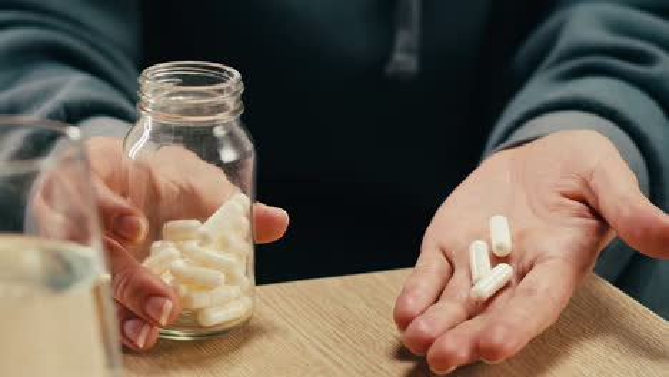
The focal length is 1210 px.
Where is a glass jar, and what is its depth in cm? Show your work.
Position in the image: (195, 193)
Opposite edges: (180, 62), (209, 336)
Span in pixels = √((209 − 180)² + (336 − 62)²) = 276 px
Actual span ≈ 10.0 cm
Depth = focal length × actual span ÷ span in pixels = 1210 × 10.0 ÷ 276 = 43.8 cm
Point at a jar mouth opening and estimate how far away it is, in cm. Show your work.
Position in the image: (190, 92)
Opposite edges: (139, 90), (242, 92)
Span in pixels = √((242 − 139)² + (92 − 90)²) = 103 px
Actual span ≈ 3.7 cm
Depth = focal length × actual span ÷ span in pixels = 1210 × 3.7 ÷ 103 = 43.5 cm
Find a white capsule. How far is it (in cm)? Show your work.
Position in the image: (209, 257)
Opposite edges: (182, 247), (242, 269)
Span in pixels = √((242 − 182)² + (269 − 247)²) = 64 px
Actual span ≈ 2.2 cm
Depth = focal length × actual span ÷ span in pixels = 1210 × 2.2 ÷ 64 = 41.6 cm
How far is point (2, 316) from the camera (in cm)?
30.3
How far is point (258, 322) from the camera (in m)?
0.450
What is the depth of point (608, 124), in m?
0.571
